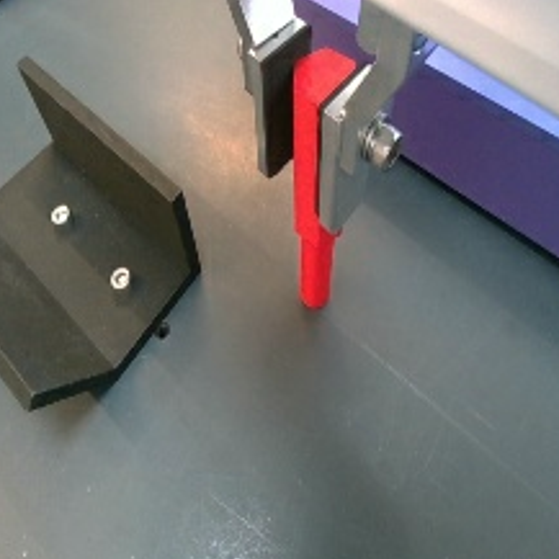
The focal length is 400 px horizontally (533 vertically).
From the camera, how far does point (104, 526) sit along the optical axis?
0.167 metres

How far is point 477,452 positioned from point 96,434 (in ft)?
0.555

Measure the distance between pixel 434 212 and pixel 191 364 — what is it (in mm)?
147

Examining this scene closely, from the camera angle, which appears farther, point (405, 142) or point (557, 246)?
point (405, 142)

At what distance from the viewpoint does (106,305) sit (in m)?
0.200

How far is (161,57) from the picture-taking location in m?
0.288

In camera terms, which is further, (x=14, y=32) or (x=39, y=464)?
(x=14, y=32)

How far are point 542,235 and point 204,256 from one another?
179mm

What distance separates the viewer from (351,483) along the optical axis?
171 mm

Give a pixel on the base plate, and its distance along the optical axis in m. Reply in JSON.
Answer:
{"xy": [70, 235], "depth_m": 0.218}

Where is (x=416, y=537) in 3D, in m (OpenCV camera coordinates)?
(0.055, 0.078, 0.162)

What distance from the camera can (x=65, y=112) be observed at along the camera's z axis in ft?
0.655

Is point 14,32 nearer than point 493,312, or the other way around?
point 493,312

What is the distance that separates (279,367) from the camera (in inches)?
7.58

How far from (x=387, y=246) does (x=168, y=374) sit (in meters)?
0.124

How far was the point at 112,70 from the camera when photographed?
283 mm

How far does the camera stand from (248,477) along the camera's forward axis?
173 millimetres

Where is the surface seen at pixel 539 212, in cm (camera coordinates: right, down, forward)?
(13.3, -2.6, 20.1)
